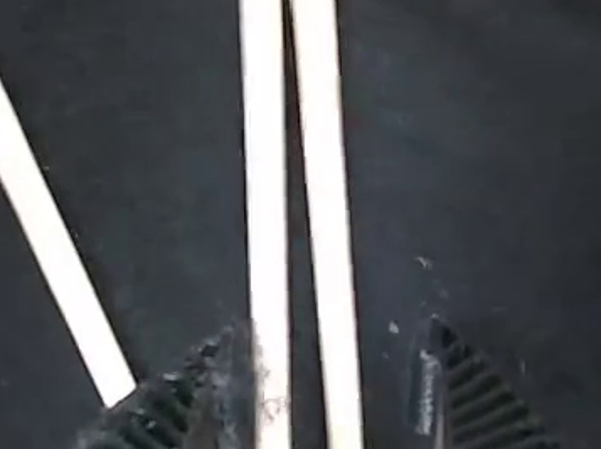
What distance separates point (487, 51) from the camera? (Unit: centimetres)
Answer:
12.4 cm
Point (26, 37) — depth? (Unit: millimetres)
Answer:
119 mm
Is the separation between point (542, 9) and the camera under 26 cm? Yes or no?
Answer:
yes
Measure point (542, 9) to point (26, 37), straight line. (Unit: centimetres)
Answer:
8.1 cm
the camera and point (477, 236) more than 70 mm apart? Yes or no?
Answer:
yes
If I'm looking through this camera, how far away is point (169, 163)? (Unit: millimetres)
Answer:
126 mm
